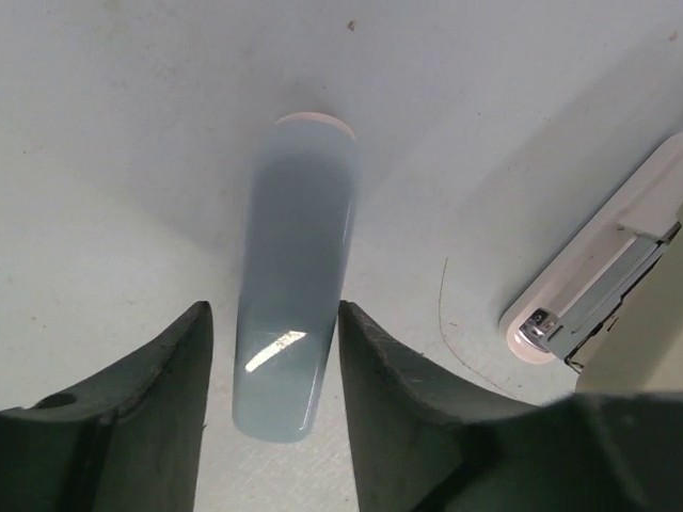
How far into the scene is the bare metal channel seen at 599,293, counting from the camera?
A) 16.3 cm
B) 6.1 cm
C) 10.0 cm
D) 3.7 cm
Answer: A
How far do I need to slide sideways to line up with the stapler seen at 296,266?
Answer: right: 0.6 cm
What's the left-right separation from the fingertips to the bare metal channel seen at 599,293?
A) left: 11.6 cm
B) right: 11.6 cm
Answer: B
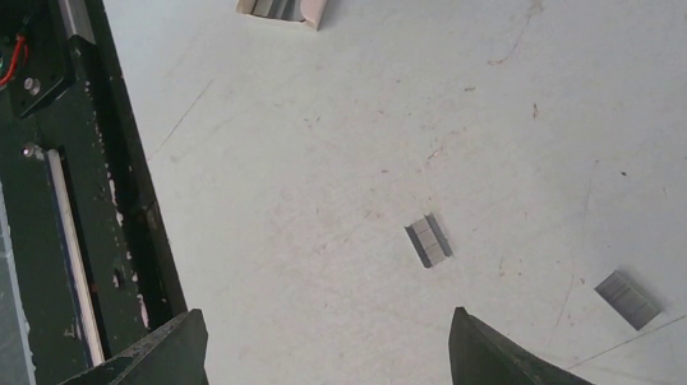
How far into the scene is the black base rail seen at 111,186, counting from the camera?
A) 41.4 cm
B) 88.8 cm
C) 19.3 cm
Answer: A
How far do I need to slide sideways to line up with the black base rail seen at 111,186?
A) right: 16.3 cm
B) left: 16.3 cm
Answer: B
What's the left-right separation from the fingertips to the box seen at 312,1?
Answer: left: 1.0 cm
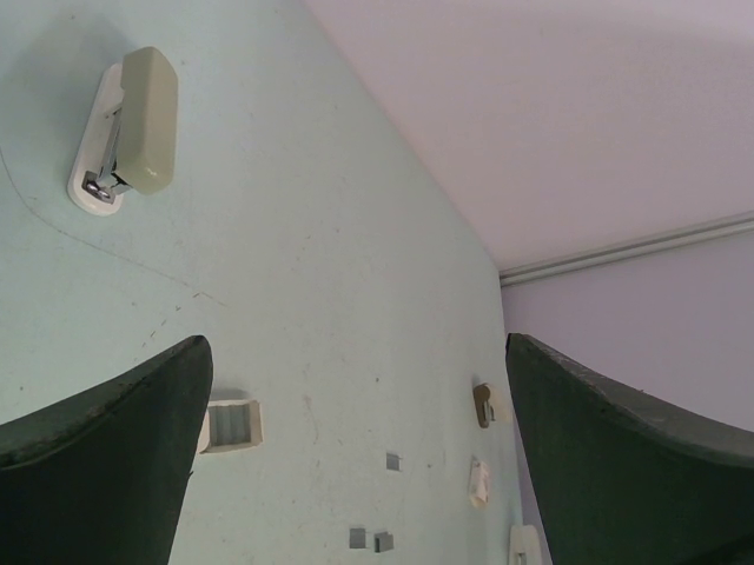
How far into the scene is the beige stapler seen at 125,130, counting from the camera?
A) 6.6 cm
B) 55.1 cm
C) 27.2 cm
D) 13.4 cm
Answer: C
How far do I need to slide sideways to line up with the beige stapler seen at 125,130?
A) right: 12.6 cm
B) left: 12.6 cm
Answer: B
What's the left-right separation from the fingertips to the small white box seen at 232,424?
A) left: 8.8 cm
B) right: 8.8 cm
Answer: A
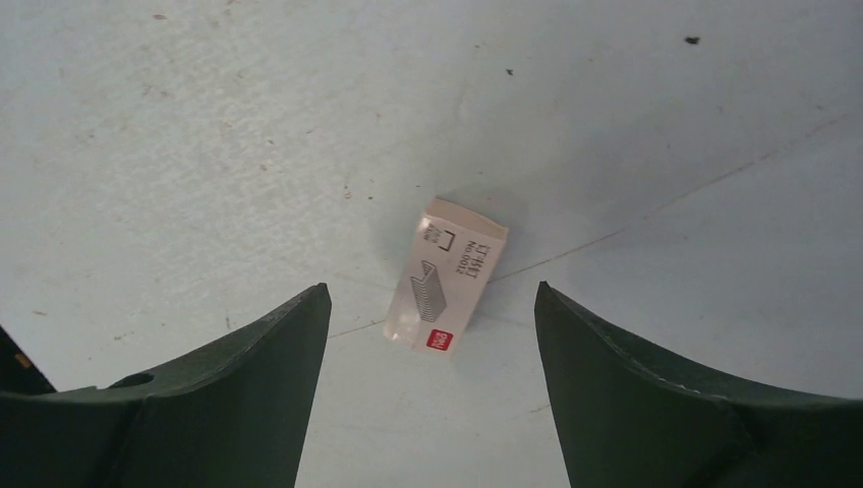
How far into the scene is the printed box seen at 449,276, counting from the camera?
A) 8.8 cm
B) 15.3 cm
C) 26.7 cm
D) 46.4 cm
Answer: B
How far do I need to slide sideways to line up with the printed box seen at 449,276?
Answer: right: 0.7 cm
